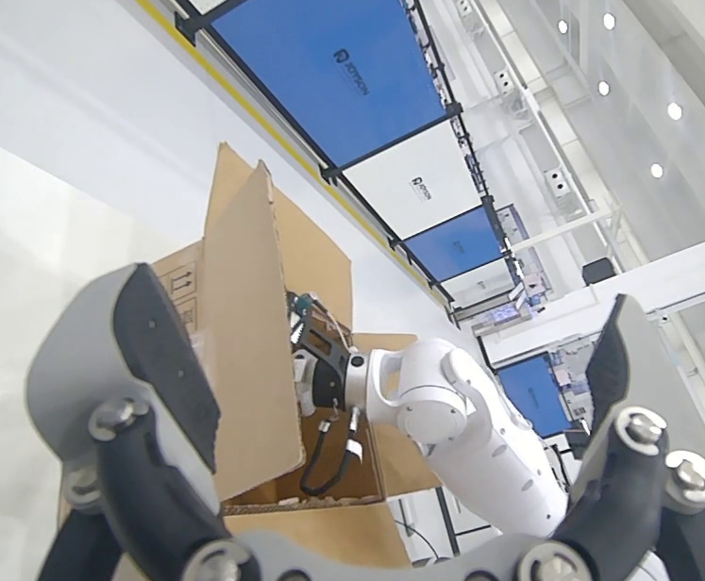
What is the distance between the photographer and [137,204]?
5.186ft

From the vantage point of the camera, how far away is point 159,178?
175.3 cm

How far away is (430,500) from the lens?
3.015 metres

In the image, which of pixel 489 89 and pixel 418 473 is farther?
pixel 489 89

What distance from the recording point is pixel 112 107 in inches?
64.89

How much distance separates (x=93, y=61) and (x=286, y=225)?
5.135 feet

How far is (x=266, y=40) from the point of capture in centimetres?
244.8

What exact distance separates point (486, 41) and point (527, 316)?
431.4cm

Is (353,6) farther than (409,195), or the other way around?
(409,195)

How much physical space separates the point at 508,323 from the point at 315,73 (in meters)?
4.530

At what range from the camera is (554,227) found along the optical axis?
21.731ft

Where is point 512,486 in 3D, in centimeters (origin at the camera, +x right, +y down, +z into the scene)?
(18.0, 22.0, 49.6)

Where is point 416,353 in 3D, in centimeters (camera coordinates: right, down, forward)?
(7.4, 7.1, 51.3)

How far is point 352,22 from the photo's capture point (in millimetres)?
2429

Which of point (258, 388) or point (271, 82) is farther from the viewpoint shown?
point (271, 82)

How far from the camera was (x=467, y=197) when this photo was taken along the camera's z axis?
415.3 centimetres

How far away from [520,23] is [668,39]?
2.443 m
